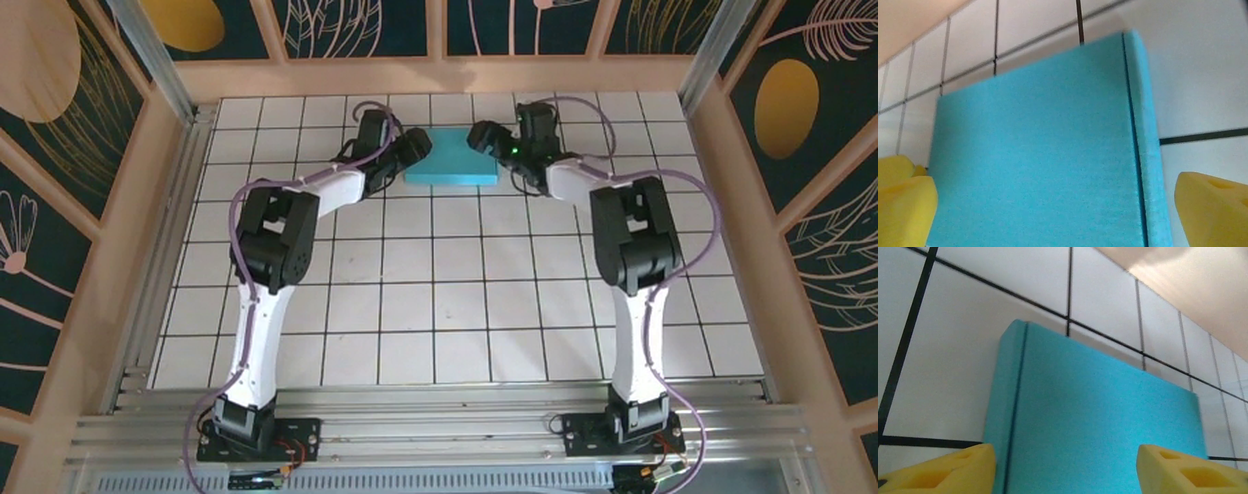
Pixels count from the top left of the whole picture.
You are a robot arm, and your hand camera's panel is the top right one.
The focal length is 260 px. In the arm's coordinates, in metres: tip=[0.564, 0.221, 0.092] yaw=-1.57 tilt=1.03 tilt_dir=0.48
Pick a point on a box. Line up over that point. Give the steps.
Box: at (1042, 150)
Spot straight below the gripper: (1109, 190)
Gap right in the image ≈ -0.041 m
Gap up in the image ≈ 0.025 m
Image right, in the arm's axes = (cos(yaw), sin(yaw)) = (cos(-1.57), sin(-1.57)) = (0.001, -1.000)
Image up, in the arm's axes = (-sin(yaw), cos(yaw)) = (1.000, 0.001)
Move = gap right × image right + gap up × image up = -0.041 × (0.001, -1.000) + 0.025 × (1.000, 0.001) = (0.025, 0.041) m
Target = tip + move = (0.564, 0.221) + (0.025, 0.041) = (0.589, 0.262) m
Length of the move = √(0.025² + 0.041²) = 0.048 m
Already lined up (within 0.02 m)? 0.048 ≥ 0.02, so no
